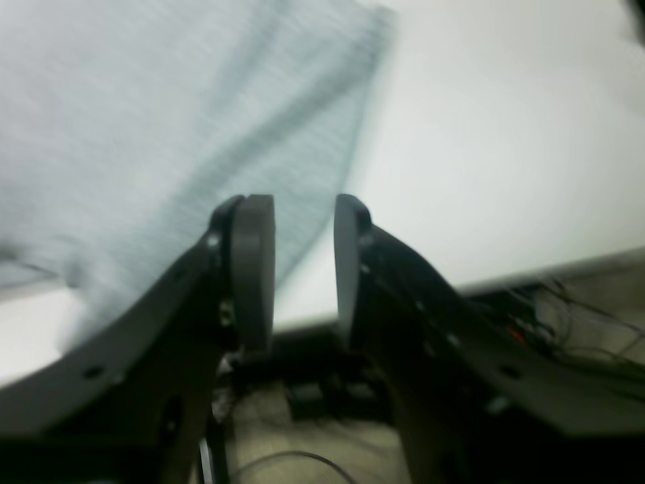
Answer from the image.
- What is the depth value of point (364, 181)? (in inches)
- 10.7 in
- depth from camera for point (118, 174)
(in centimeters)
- 27.2 cm
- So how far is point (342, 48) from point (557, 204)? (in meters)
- 0.197 m
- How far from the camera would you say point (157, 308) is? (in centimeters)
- 7.2 cm
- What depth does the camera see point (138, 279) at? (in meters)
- 0.254 m
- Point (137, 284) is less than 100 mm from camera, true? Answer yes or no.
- no
